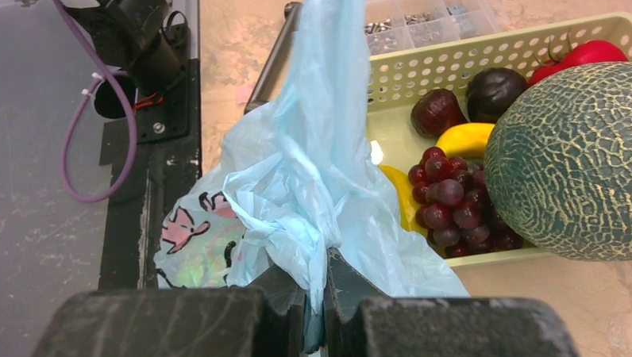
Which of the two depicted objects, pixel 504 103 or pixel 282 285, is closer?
pixel 282 285

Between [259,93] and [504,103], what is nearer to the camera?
[504,103]

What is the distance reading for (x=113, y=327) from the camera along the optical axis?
1.23 inches

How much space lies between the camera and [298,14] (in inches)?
18.46

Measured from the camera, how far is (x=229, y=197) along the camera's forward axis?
13.3 centimetres

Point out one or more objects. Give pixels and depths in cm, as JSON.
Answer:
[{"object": "melon", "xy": [572, 169], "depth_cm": 17.2}, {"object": "basket", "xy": [452, 66], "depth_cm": 35.4}]

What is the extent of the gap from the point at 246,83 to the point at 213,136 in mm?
86

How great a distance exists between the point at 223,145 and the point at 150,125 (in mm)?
219

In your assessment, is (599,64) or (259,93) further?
(259,93)

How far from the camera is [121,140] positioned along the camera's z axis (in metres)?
0.44

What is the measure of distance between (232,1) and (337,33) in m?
0.50

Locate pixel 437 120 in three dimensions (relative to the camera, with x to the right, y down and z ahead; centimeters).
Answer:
(12.4, -5.8, 34.9)

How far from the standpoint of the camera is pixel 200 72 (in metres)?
0.48

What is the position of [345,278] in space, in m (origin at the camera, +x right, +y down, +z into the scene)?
(0.008, 0.026, 0.090)

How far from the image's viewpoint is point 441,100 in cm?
34.6

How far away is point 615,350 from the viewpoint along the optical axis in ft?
0.91

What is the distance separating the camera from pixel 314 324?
0.283 feet

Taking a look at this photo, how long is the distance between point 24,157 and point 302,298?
53.3 centimetres
